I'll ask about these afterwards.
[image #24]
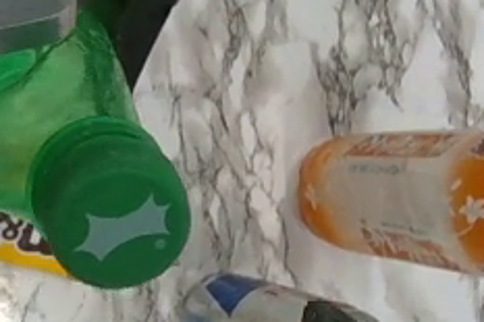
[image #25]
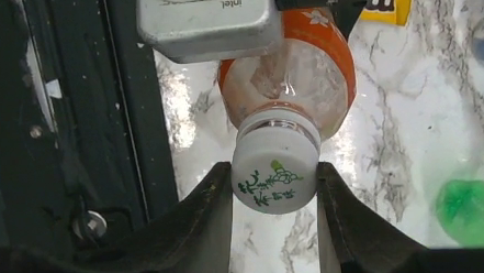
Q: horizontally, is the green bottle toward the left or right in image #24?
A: Left.
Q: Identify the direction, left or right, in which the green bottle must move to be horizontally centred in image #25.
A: Left.
